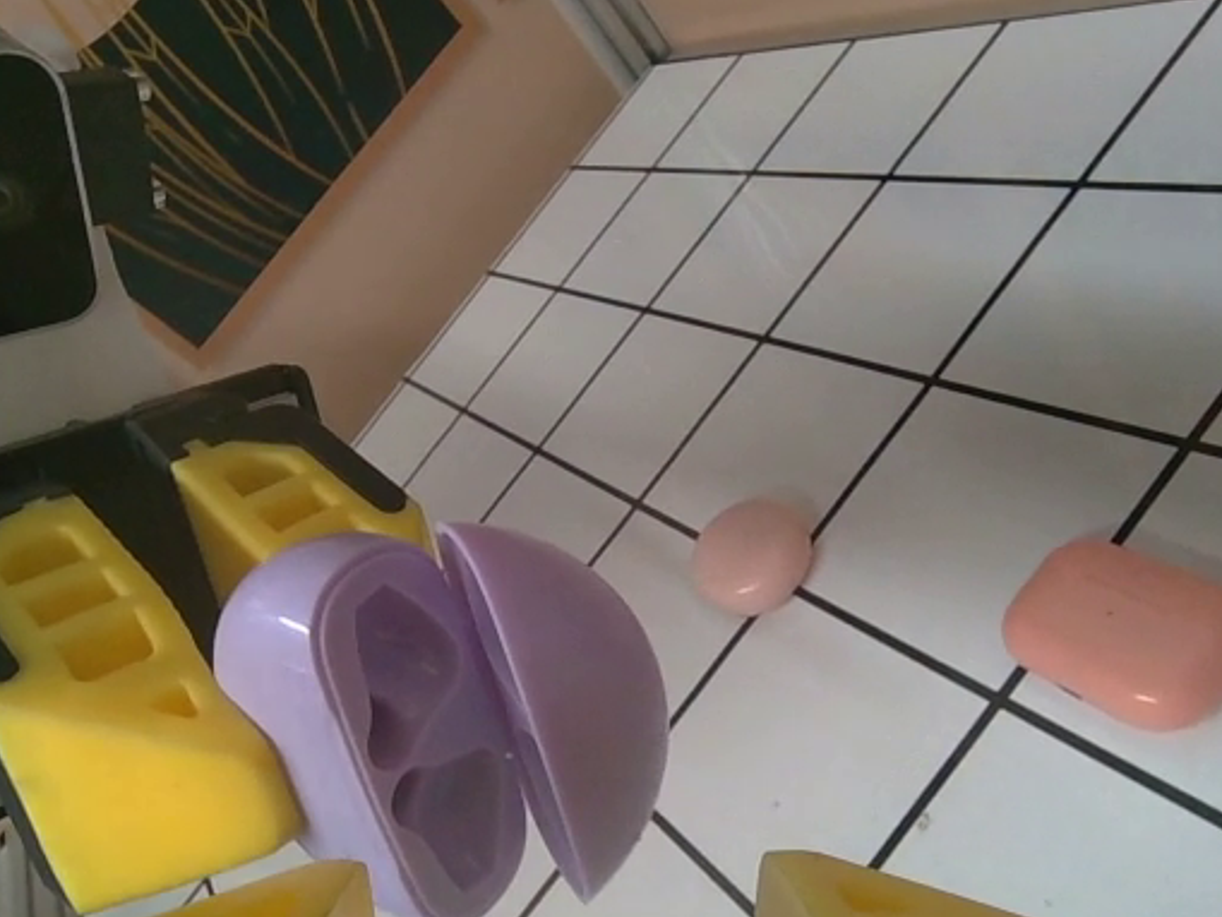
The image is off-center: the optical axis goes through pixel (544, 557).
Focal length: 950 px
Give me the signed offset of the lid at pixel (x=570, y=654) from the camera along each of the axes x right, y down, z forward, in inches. (0.1, 0.4, 3.9)
